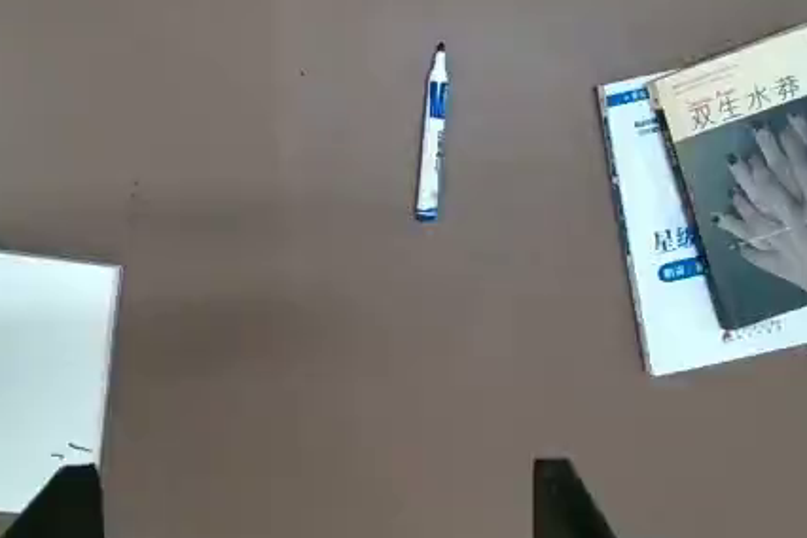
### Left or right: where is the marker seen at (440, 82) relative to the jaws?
right

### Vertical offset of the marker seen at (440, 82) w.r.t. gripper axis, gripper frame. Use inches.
up: 4.1 in

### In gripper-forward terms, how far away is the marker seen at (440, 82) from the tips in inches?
16.7 in

